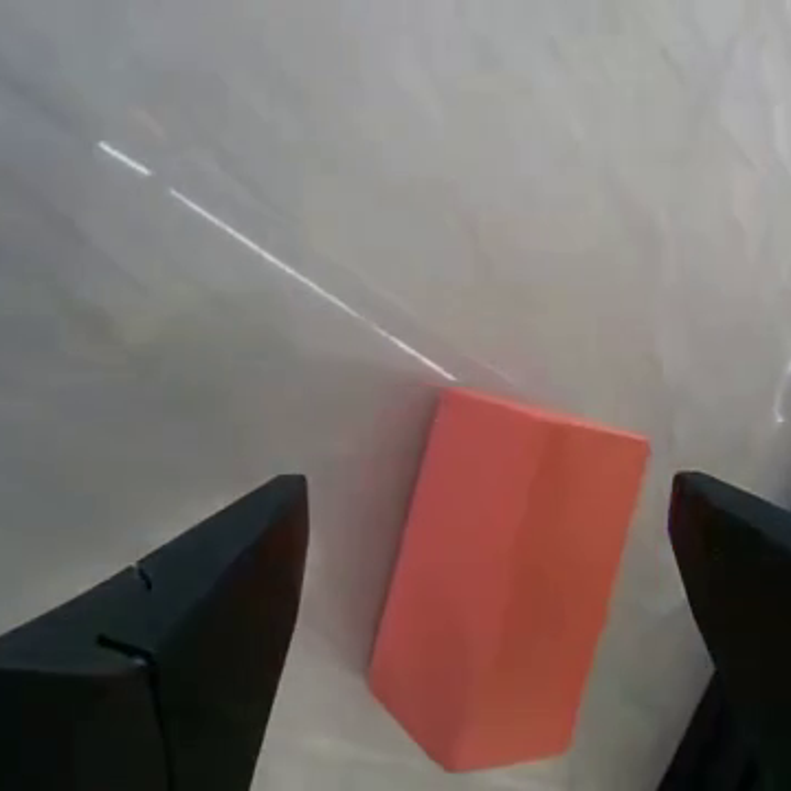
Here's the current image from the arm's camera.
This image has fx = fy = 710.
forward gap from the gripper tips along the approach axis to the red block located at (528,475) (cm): 1.1
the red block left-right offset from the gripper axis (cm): right 0.4
